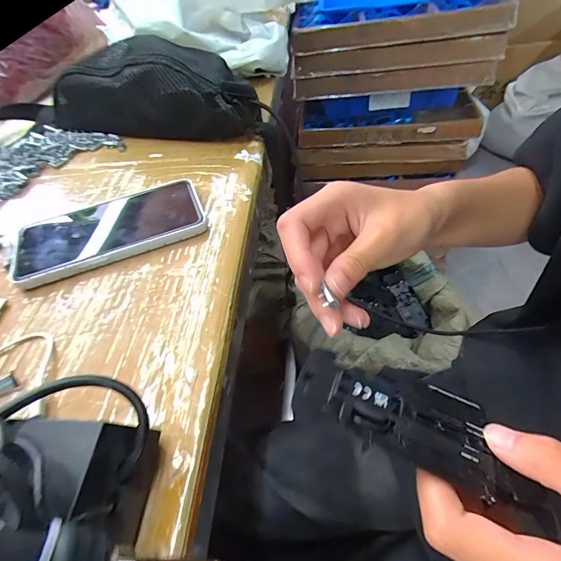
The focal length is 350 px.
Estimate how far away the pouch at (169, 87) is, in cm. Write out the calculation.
Endpoints: (54, 85), (258, 100)
Actual span ≈ 26.6 cm
Span in the image = sqrt((258 - 54)^2 + (100 - 85)^2) = 205 px
Depth = focal length * actual span / span in the image = 350 * 26.6 / 205 = 45.4 cm
